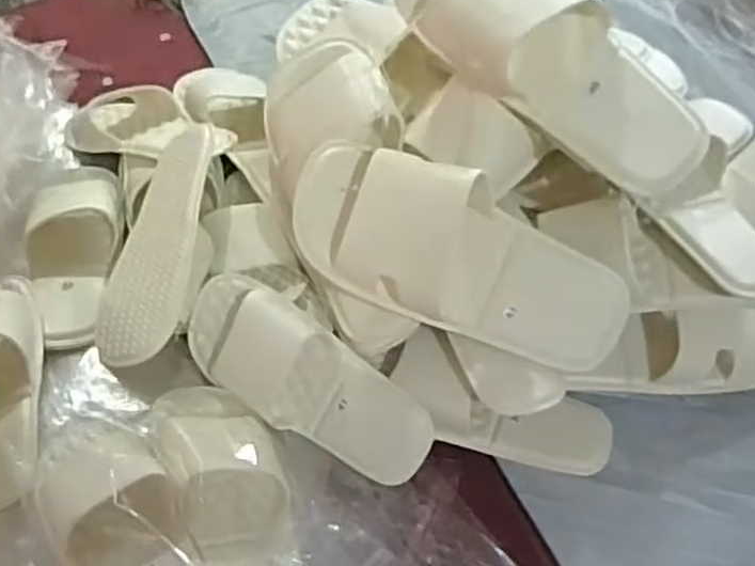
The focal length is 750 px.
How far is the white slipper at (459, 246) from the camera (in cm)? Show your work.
Edge pixels: (294, 192), (630, 308)
Physical size across the view ~ 28.7 cm
Apparent size = sqrt((630 - 294)**2 + (308 - 192)**2) = 355 px
Distance from the camera = focal length * physical size / apparent size = 750 * 28.7 / 355 = 60.6 cm
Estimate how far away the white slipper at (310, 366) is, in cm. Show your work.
Edge pixels: (196, 299), (421, 465)
Physical size across the view ~ 24.4 cm
Apparent size = sqrt((421 - 196)**2 + (465 - 299)**2) = 280 px
Distance from the camera = focal length * physical size / apparent size = 750 * 24.4 / 280 = 65.4 cm
